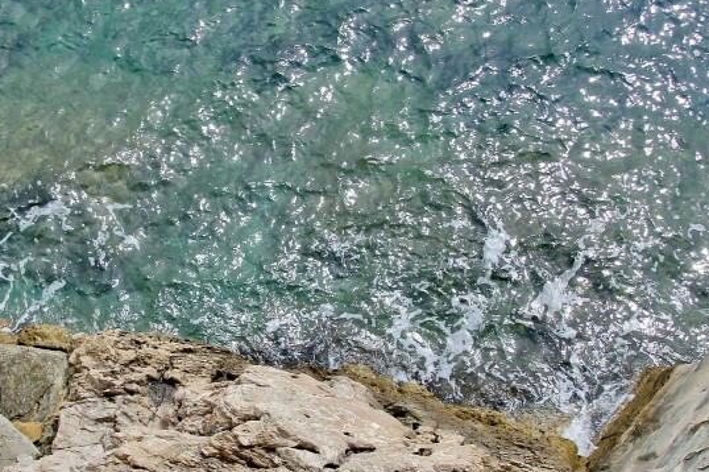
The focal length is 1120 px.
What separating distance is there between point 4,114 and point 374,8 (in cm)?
329

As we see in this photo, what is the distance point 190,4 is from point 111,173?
2.00 meters

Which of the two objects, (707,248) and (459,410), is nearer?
(459,410)

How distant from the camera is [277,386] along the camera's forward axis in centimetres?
612

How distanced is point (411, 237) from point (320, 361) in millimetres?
1337

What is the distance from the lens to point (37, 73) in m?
9.28

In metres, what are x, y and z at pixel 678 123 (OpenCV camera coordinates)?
(2.55, -0.89, 9.30)

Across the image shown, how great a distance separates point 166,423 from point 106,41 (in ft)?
14.8

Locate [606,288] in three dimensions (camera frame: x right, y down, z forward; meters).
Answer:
(1.80, 0.38, 8.30)

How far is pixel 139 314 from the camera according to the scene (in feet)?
25.5

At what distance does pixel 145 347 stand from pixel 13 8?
175 inches

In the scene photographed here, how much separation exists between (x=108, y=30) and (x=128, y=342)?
3853mm

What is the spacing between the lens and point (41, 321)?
7.63 metres

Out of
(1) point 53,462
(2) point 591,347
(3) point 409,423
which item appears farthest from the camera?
(2) point 591,347

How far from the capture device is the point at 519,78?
31.1 ft

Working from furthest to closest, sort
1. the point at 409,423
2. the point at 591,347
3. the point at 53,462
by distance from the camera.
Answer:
the point at 591,347, the point at 409,423, the point at 53,462

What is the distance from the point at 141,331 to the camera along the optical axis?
760 cm

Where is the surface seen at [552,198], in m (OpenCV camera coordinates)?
(1.49, -0.28, 8.77)

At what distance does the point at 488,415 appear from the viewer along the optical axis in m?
7.30

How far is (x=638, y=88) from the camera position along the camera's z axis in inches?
374

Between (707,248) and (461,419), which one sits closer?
(461,419)

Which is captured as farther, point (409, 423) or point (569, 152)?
point (569, 152)

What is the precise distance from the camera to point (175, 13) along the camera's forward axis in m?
9.73
